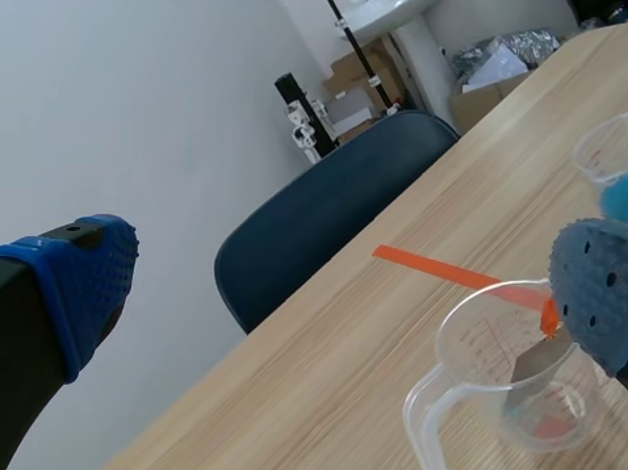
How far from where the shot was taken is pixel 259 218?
0.779 meters

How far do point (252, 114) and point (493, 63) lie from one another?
1.162m

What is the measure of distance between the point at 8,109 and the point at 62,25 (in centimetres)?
34.0

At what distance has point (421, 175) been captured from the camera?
0.765m

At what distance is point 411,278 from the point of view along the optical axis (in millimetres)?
576

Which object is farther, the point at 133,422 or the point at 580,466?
the point at 133,422

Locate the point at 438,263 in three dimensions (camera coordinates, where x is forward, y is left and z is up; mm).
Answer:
(573, -136, -31)

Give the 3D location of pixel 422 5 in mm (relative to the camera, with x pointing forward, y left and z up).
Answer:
(2452, -506, 1074)

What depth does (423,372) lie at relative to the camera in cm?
45.5

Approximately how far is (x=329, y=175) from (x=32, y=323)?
733 mm

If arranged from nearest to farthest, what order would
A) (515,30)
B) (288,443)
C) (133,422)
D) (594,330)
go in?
(594,330)
(288,443)
(133,422)
(515,30)

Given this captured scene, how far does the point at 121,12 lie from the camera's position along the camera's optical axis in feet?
4.937

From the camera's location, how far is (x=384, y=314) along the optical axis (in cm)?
55.0

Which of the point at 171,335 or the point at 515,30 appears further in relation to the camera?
the point at 515,30

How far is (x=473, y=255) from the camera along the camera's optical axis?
552 millimetres

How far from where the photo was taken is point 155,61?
156.4 cm

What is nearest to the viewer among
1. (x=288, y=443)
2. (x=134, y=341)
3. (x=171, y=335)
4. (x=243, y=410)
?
(x=288, y=443)

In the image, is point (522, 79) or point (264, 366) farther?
point (522, 79)

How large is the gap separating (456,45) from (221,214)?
180.5 cm

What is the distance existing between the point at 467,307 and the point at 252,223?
45.5 cm

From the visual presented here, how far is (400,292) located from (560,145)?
0.275 metres

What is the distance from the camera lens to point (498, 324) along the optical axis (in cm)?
37.8

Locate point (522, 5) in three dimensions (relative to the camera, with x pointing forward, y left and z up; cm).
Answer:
(253.5, -100.2, 110.6)
